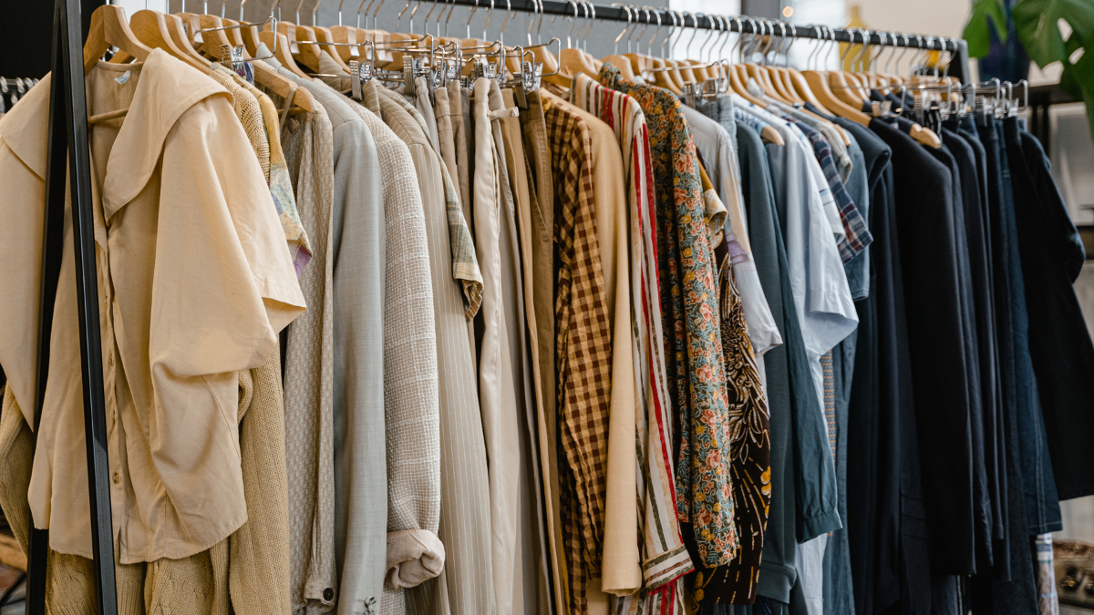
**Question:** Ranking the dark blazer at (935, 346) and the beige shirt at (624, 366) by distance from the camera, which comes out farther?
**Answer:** The dark blazer.

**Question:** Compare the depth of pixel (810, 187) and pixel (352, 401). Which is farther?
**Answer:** Pixel (810, 187).

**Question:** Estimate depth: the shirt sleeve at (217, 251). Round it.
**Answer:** Around 1.1 metres.

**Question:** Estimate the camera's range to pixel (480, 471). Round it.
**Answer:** Around 1.3 metres.

